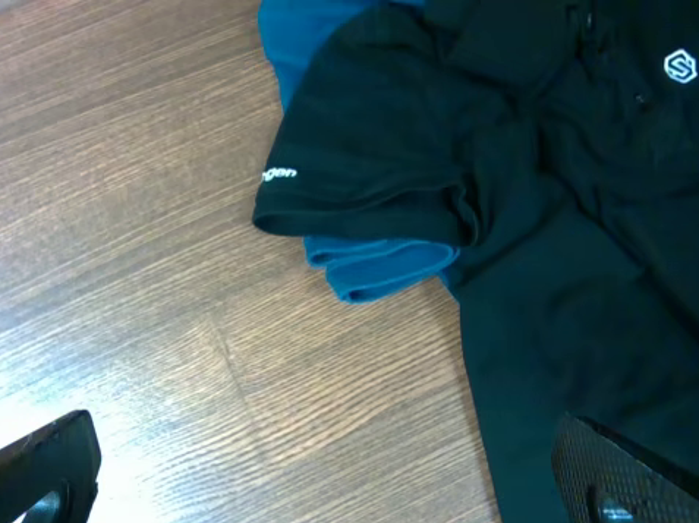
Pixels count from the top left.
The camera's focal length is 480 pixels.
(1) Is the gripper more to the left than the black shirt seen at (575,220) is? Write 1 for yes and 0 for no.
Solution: 1
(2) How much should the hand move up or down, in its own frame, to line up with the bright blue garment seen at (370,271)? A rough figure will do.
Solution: Shift 5 centimeters down.
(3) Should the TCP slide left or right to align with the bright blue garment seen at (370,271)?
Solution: I'd say right.
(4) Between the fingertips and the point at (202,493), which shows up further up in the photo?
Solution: In the photo, the fingertips appear further up.
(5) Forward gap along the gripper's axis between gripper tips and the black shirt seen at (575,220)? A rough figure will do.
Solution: Close to 18 centimeters.
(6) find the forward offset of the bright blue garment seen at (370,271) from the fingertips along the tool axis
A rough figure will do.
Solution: 17 centimeters along the approach axis.
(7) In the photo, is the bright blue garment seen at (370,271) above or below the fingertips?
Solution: The bright blue garment seen at (370,271) appears above the fingertips in the photo.
